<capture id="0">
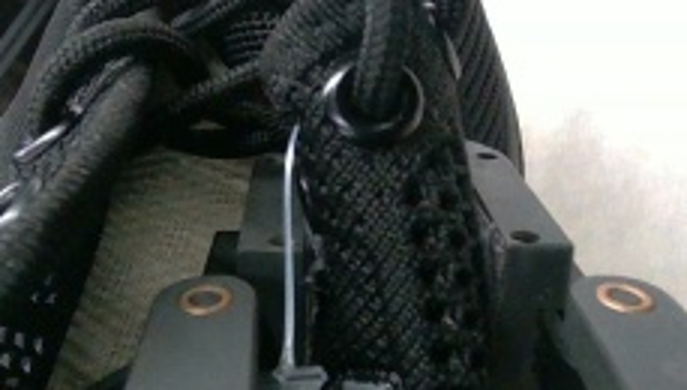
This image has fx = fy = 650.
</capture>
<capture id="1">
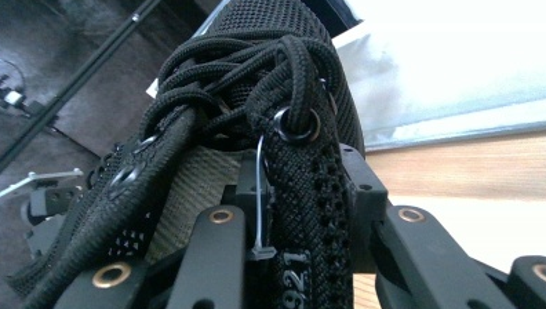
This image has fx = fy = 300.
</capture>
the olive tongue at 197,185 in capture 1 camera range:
0.094 meters
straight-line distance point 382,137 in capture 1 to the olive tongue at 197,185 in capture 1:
0.264 meters
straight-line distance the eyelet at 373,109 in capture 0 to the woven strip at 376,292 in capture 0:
0.022 meters
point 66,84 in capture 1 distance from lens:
1.080 meters
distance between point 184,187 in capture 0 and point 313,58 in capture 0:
0.033 meters
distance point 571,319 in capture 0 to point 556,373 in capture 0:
0.007 meters
